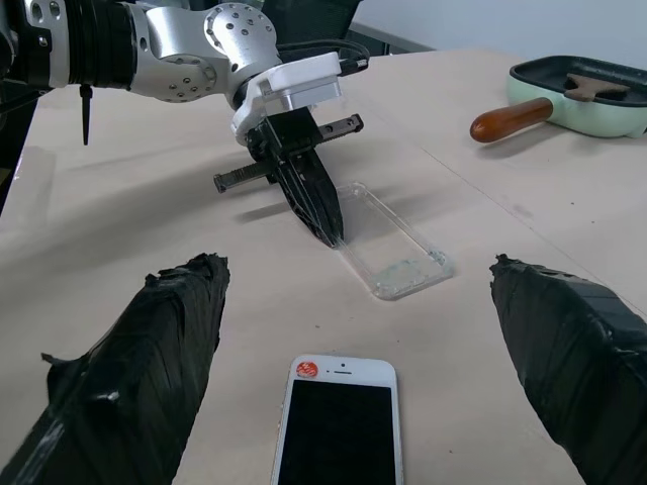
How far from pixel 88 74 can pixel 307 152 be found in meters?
0.151

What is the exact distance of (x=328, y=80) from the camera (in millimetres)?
253

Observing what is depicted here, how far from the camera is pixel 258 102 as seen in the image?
10.57 inches

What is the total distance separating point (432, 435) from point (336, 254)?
128mm

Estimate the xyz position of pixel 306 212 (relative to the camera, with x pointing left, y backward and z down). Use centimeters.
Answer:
(0.9, -28.6, -2.1)

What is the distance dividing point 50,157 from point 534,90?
49.4cm

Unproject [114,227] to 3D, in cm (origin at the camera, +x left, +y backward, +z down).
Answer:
(15.3, -29.7, -1.0)

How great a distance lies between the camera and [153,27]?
0.864ft

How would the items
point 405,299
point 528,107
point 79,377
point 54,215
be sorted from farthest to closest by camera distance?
point 528,107, point 54,215, point 405,299, point 79,377

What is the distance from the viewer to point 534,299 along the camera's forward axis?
8.0 cm

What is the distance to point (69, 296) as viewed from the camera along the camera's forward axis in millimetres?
245

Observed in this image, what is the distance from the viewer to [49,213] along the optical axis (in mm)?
312

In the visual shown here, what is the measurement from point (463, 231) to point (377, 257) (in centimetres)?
7.3

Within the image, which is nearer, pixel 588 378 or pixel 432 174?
pixel 588 378

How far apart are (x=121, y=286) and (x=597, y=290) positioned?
0.823 feet

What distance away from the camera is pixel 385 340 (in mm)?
219

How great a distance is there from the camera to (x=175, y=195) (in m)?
0.327

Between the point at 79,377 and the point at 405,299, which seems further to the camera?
the point at 405,299

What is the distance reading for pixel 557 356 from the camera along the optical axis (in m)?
0.072

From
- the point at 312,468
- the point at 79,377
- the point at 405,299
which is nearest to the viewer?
the point at 79,377

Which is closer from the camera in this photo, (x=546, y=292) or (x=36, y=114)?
(x=546, y=292)

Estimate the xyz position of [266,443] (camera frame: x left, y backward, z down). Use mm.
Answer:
(24, -178, 91)

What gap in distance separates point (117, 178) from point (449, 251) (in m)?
0.285
